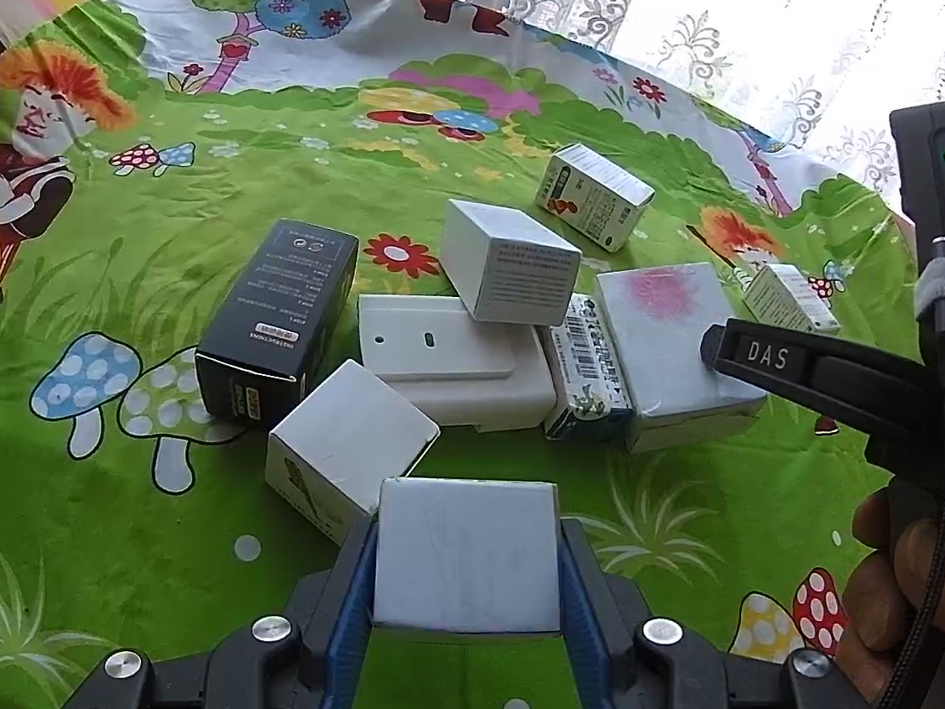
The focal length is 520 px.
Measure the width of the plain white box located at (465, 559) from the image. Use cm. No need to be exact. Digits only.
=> 4
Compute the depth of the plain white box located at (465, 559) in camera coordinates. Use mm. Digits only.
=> 103
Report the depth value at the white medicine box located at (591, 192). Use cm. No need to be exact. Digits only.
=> 31
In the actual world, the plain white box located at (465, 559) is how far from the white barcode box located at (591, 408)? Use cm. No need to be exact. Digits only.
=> 13
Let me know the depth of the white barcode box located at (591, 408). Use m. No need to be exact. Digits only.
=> 0.21
